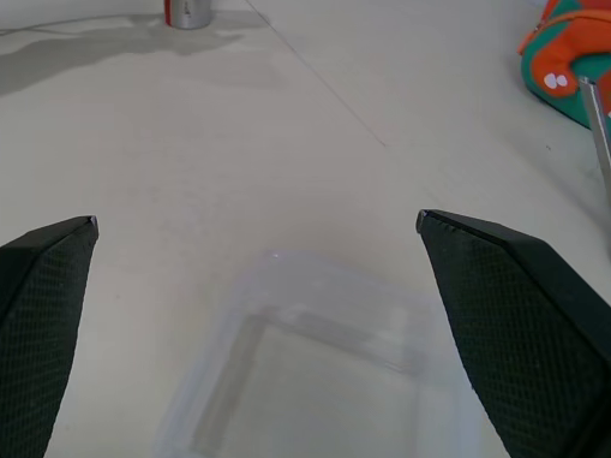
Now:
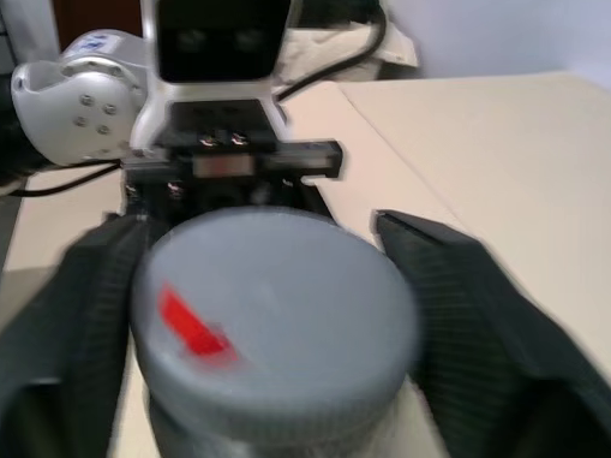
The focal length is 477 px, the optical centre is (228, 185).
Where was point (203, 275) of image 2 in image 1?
moved
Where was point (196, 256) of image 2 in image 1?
moved
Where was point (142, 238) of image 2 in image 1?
on the gripper
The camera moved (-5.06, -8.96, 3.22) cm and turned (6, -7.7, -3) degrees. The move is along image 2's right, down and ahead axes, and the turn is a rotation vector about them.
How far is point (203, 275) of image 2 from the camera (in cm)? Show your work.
Match in image 1: it moved, so can't triangulate
Estimated depth ≈ 7.8 cm
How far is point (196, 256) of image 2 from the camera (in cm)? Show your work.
Match in image 1: it moved, so can't triangulate
Estimated depth ≈ 8.2 cm
